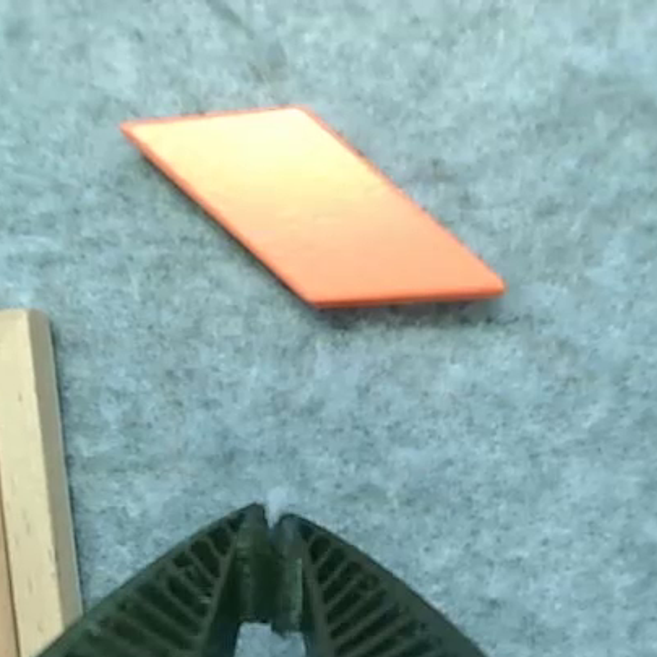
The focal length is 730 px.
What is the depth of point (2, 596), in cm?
14.0
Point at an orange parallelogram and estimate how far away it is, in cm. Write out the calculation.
Location: (312, 203)
Edge pixels: (263, 264), (359, 154)
Size in the image = sqrt((359 - 263)**2 + (264 - 154)**2) = 146 px
Physical size ~ 2.6 cm
Depth = focal length * physical size / size in the image = 730 * 2.6 / 146 = 13.0 cm
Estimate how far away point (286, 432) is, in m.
0.141
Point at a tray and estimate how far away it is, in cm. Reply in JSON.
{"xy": [34, 437], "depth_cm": 13.8}
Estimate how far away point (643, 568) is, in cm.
13.6
